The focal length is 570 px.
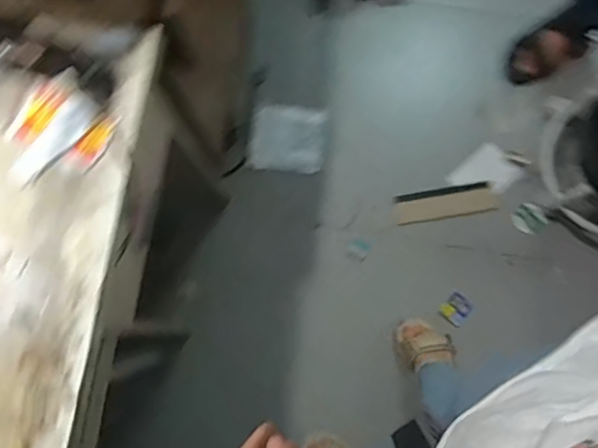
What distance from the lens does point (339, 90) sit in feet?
4.406

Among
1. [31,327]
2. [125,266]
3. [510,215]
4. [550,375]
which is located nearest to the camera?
[550,375]

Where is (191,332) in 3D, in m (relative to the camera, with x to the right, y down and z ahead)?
(-0.251, 0.253, 1.306)

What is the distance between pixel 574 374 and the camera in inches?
16.90

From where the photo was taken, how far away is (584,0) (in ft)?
4.221

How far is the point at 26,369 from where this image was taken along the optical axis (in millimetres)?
545

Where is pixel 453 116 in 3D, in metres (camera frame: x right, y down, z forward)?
(0.362, -0.253, 1.344)

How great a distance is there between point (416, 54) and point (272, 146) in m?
0.409

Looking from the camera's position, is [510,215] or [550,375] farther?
[510,215]

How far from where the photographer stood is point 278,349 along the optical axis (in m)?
1.327

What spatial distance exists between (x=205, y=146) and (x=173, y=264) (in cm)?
42.9

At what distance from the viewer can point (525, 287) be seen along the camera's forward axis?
1.279 m

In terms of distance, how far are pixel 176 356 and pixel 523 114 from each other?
0.965 m

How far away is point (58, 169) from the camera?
578 mm

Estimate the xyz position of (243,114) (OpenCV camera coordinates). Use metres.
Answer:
(-0.127, -0.252, 1.299)

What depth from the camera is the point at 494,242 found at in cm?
130.1

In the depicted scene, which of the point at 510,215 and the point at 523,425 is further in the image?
the point at 510,215

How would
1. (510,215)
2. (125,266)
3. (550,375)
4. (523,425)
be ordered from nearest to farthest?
(523,425), (550,375), (125,266), (510,215)

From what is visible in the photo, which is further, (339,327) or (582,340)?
(339,327)

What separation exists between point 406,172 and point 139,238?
0.786 meters

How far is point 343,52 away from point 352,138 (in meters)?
0.208

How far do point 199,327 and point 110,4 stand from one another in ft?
2.803

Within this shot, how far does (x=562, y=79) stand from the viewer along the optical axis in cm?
133.3
